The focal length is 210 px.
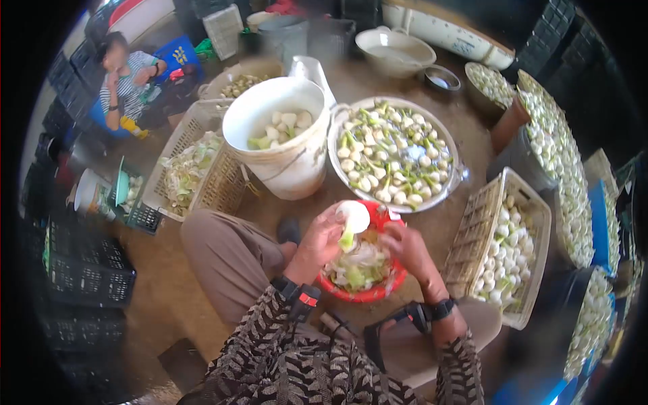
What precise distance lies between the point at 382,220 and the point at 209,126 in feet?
2.91

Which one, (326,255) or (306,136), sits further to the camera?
(306,136)

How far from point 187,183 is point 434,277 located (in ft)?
2.63

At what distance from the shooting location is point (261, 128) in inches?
28.23

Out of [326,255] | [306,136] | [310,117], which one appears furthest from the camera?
[310,117]

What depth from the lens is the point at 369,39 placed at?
3.471 ft

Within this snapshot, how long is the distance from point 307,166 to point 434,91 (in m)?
1.12

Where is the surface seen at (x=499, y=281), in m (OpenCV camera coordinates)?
(0.567, 0.249, 0.512)

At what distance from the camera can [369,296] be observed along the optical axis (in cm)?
52.0

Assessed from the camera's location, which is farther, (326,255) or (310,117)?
(310,117)

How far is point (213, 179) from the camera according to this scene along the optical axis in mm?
643

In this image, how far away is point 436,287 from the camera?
326 mm

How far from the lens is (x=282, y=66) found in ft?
2.96

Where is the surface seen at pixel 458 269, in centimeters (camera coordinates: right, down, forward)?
(44.7, 21.5, 62.7)

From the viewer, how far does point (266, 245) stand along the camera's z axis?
55.4cm

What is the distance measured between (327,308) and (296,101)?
78.7 cm

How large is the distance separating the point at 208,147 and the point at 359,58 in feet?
3.11

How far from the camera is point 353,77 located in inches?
41.52

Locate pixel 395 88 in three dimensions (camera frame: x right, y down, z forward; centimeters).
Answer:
(37.1, -73.5, 106.4)

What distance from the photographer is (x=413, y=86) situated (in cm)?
107.5

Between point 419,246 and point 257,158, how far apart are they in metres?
0.43

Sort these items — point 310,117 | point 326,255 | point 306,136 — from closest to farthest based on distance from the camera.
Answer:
1. point 326,255
2. point 306,136
3. point 310,117
